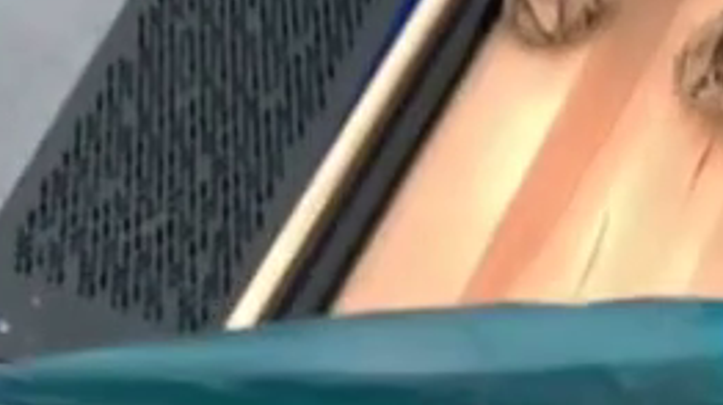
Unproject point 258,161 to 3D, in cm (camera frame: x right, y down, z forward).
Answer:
(-7.3, -2.9, 70.1)

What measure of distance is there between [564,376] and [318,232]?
0.284 metres

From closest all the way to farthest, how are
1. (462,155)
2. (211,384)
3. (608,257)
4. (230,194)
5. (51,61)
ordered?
(211,384) < (608,257) < (462,155) < (230,194) < (51,61)

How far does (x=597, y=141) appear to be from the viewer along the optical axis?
408mm

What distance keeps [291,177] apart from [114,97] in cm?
18.5

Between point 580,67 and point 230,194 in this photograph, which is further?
point 230,194

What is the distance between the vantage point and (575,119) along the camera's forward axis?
1.367ft

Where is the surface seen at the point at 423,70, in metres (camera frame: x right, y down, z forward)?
(0.032, -0.064, 0.447)

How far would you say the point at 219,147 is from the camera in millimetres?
720

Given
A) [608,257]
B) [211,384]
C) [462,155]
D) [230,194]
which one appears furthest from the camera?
[230,194]

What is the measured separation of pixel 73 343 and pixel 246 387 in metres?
0.558

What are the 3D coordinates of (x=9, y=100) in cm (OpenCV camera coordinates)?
(-56.9, -16.3, 163.4)

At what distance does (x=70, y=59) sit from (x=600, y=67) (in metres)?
1.356

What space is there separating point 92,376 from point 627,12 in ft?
1.129

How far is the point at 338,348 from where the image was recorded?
0.511 ft

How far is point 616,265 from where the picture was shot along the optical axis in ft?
1.244

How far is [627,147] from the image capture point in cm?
40.2

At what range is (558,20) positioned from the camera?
1.416ft

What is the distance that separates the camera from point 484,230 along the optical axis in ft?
1.336

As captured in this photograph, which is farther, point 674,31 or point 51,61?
point 51,61

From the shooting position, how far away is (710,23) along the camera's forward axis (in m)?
0.408

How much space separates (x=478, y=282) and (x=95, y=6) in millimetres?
1416
